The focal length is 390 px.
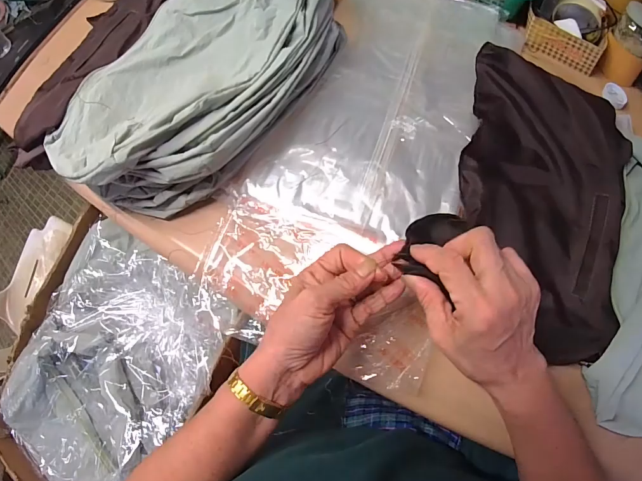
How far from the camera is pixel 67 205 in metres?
1.443

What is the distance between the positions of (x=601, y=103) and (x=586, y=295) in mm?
264

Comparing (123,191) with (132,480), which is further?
(123,191)

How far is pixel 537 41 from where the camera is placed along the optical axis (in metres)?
0.469

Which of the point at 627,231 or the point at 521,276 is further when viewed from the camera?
the point at 627,231

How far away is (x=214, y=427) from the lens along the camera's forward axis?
272mm

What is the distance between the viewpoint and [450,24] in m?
0.494

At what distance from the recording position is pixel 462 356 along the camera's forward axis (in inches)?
10.19

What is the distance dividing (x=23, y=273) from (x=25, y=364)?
0.551m

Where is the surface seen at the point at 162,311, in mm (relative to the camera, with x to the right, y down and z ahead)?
(-233, 102, 533)

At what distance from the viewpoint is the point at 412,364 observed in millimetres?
357

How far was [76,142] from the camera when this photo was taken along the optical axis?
40.0 cm

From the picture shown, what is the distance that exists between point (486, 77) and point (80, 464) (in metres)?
0.881

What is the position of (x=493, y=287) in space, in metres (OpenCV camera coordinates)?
(0.115, 0.030, 0.240)

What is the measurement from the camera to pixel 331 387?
43.0 cm

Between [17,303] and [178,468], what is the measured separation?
96.6cm

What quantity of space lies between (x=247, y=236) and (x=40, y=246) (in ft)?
2.880

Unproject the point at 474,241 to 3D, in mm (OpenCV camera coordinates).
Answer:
(104, -1, 251)

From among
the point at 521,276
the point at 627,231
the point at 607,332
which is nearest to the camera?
the point at 521,276

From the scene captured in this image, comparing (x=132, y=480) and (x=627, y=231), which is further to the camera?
(x=627, y=231)

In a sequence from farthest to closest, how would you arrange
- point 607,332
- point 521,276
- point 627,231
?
1. point 627,231
2. point 607,332
3. point 521,276

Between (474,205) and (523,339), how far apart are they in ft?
0.485

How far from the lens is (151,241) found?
0.460 m
